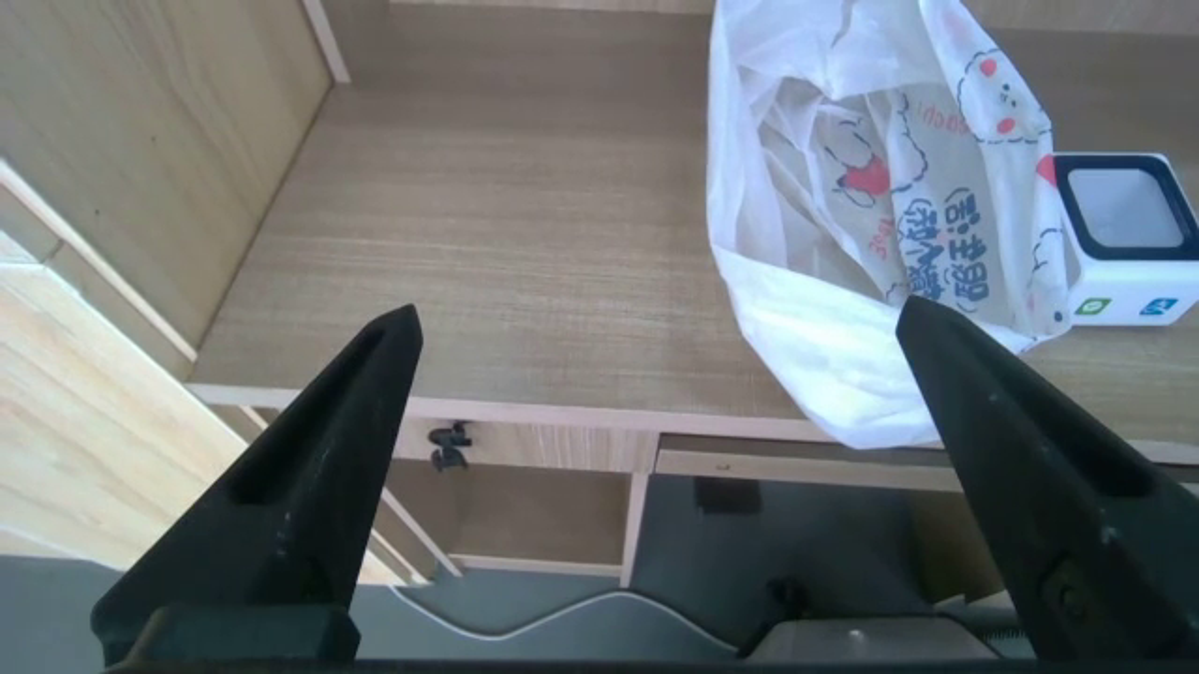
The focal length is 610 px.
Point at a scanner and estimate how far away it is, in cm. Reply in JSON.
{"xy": [1124, 236], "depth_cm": 41.1}
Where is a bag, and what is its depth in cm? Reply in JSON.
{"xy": [881, 206], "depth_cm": 49.8}
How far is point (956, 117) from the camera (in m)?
0.460
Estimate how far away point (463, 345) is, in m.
0.422
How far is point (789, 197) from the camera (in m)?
0.485
